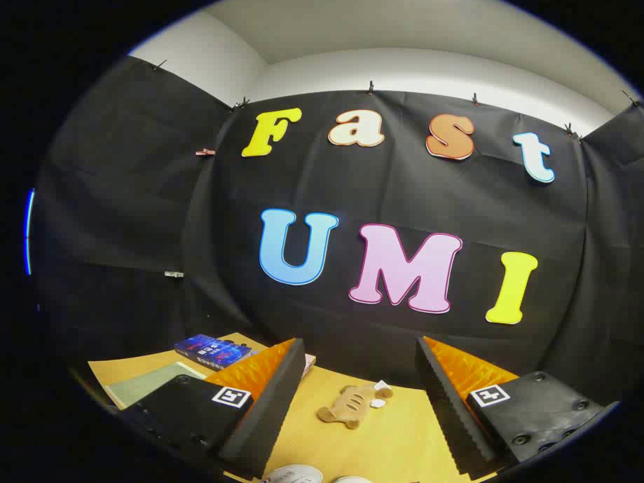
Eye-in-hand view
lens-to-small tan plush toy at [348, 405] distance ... 43.8 centimetres
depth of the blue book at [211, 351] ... 64.0 centimetres
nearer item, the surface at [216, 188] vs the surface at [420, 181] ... The surface at [420, 181]
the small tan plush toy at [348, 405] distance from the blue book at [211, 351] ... 49.1 centimetres
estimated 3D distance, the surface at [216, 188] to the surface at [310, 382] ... 113.1 centimetres
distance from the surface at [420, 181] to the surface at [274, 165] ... 65.0 centimetres
